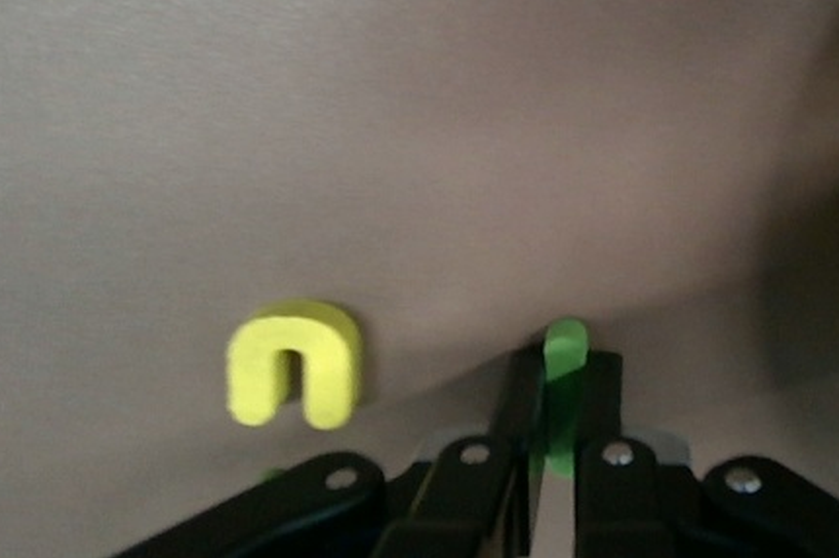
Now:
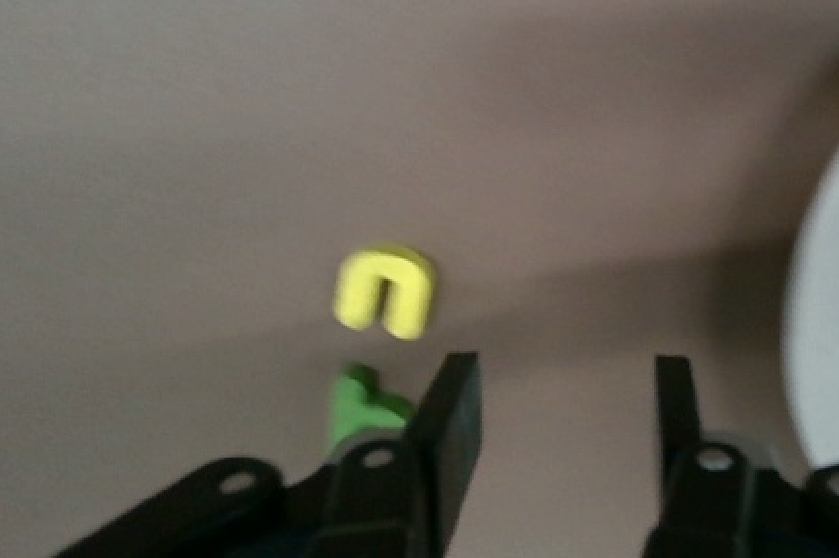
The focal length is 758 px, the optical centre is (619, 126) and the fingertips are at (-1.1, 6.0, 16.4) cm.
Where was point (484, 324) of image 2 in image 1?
[439, 393]
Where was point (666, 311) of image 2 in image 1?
[698, 367]
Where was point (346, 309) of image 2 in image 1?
[242, 400]
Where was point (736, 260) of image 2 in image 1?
[778, 279]
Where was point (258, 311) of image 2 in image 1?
[122, 419]
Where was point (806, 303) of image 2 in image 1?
out of view
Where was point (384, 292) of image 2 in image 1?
[292, 370]
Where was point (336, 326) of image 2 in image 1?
[231, 426]
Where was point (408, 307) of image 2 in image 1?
[327, 384]
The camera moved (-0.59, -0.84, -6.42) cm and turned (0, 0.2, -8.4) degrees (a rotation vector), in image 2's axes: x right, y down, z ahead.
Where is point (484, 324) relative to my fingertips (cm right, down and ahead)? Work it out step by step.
Match in image 1: (439, 393)
Lens distortion: small
Without the rotation = (439, 393) rotated by (0, -0.2, 8.4) degrees = (399, 364)
Shift in x = 399 - 484 = -85 px
Pixels from centre = 399 - 619 = -220 px
Depth = (focal length * move right - pixels from centre * move ahead) / shift = (758 * (-0.59) - (-220) * (-6.42)) / (-85) = (-447.22 - 1412.4) / (-85) = -1859.62 / (-85) = 21.9 cm
Right of the camera = (x - centre x) * depth / focal length = (484 - 619) * 21.9 / 758 = -3.9 cm
Down from the camera = (y - centre y) * depth / focal length = (324 - 126) * 21.9 / 758 = 5.7 cm
From the fingertips = (right, down, depth) - fingertips = (-3.9, 5.7, 21.9) - (-1.1, 6.0, 16.4) = (-2.8, -0.3, 5.5) cm
If I closed now, would that point be between the fingertips? no
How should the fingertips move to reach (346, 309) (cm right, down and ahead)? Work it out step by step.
Match in image 1: (242, 400)
Lens distortion: small
Without the rotation = (242, 400) rotated by (0, -0.2, 8.4) degrees = (203, 342)
Shift in x = 203 - 346 = -143 px
Pixels from centre = 203 - 619 = -416 px
Depth = (focal length * move right - pixels from centre * move ahead) / shift = (758 * (-0.59) - (-416) * (-6.42)) / (-143) = (-447.22 - 2670.72) / (-143) = -3117.94 / (-143) = 21.8 cm
Right of the camera = (x - centre x) * depth / focal length = (346 - 619) * 21.8 / 758 = -7.9 cm
Down from the camera = (y - centre y) * depth / focal length = (309 - 126) * 21.8 / 758 = 5.3 cm
From the fingertips = (right, down, depth) - fingertips = (-7.9, 5.3, 21.8) - (-1.1, 6.0, 16.4) = (-6.8, -0.7, 5.4) cm
If I closed now, would that point be between the fingertips? no
